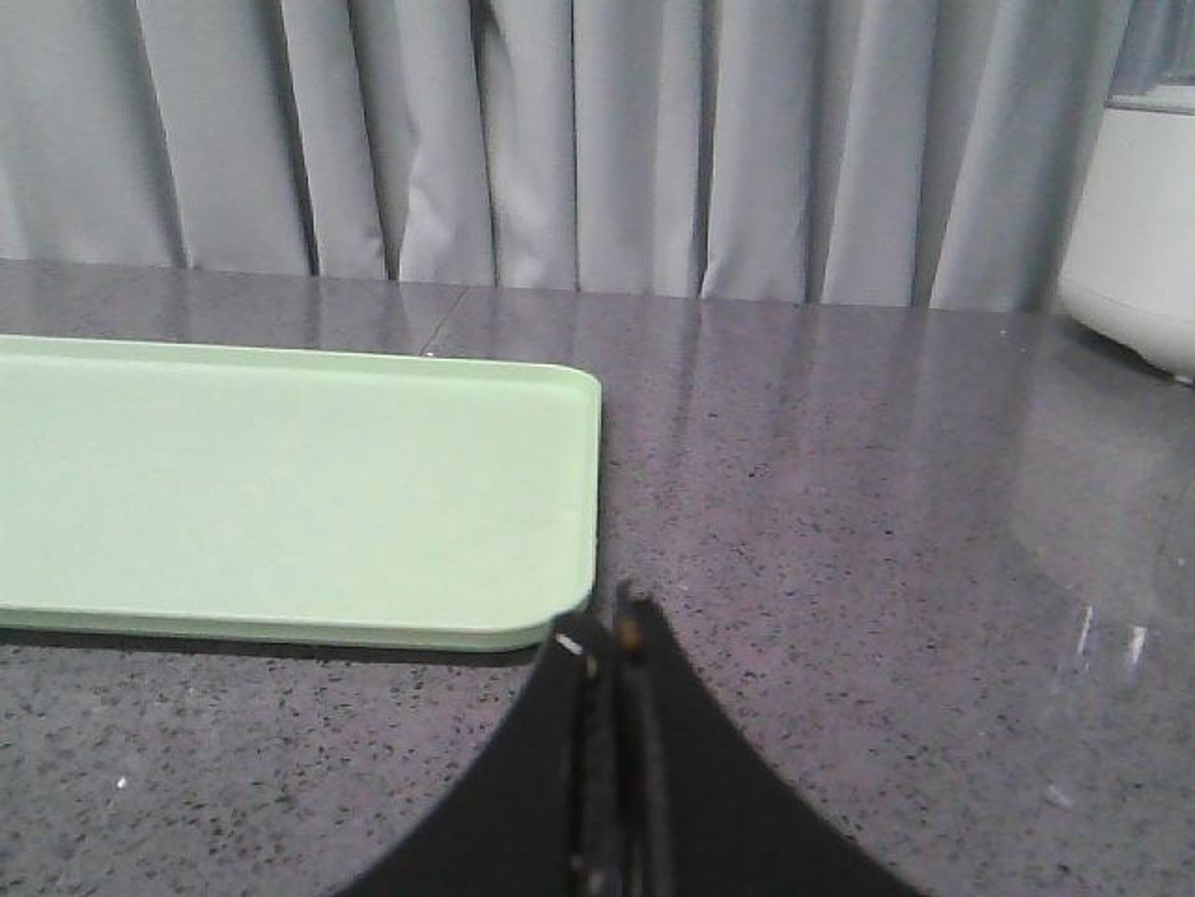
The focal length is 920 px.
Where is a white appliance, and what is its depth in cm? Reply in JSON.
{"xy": [1139, 215], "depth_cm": 56.4}
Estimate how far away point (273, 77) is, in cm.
71.0
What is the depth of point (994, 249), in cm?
71.7
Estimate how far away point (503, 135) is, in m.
0.73
